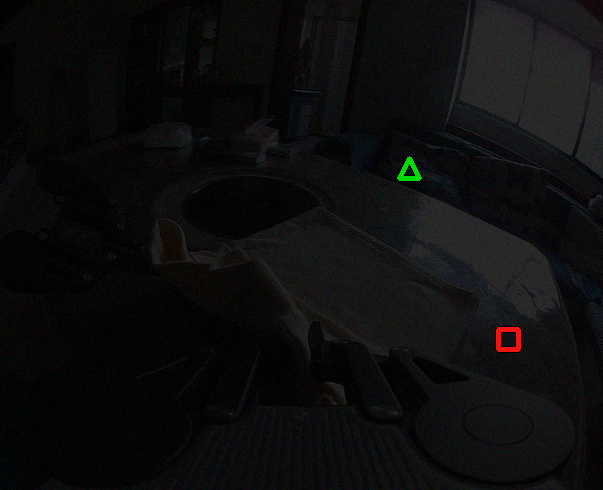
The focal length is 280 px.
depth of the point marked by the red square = 0.27 m
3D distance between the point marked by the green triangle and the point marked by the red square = 1.55 m
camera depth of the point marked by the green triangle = 1.60 m
